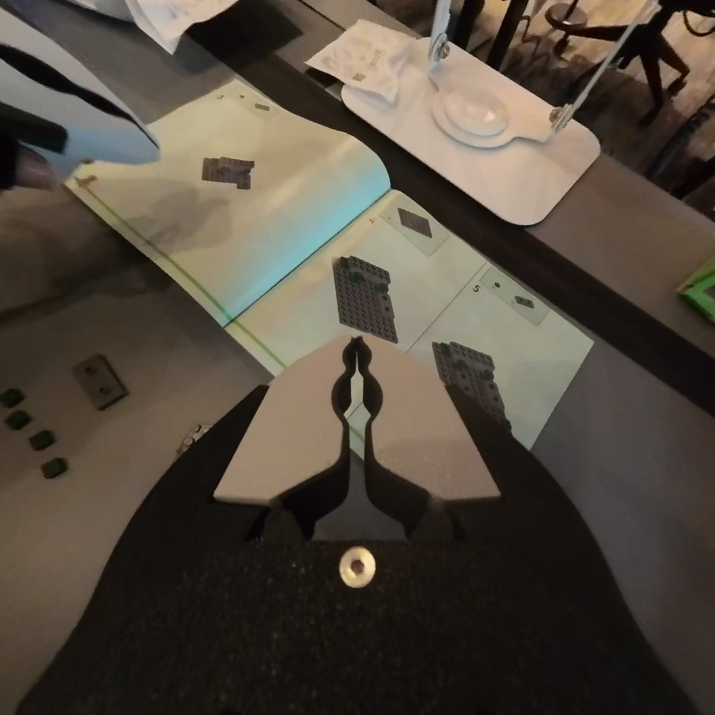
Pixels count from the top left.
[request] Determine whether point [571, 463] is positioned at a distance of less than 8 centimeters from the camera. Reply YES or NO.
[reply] NO.
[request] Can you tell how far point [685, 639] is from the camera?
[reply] 16.7 centimeters.
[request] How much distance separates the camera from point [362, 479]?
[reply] 17.8 centimeters.
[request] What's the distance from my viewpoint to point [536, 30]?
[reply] 170.1 centimeters.
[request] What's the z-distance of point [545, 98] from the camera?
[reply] 149.0 centimeters.
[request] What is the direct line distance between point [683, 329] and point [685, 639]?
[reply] 20.6 centimeters.
